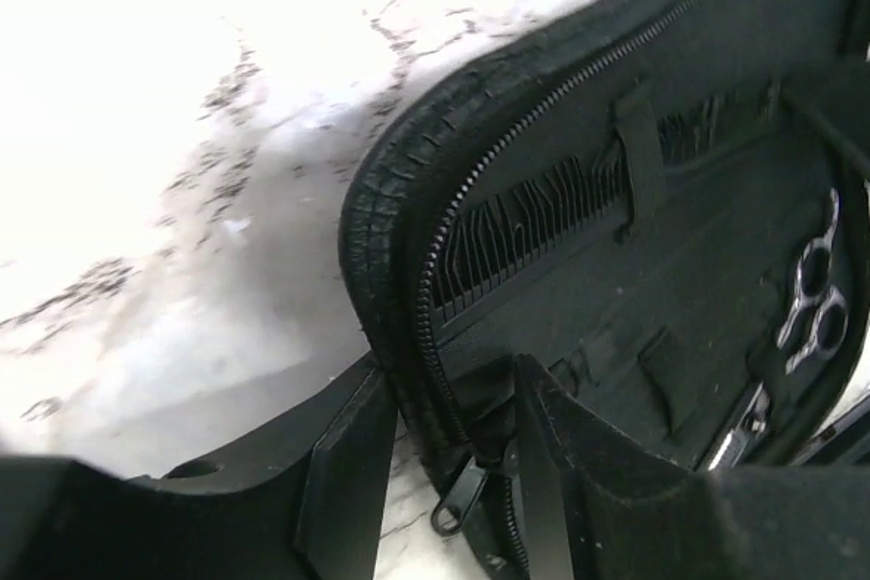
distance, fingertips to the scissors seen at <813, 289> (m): 0.174
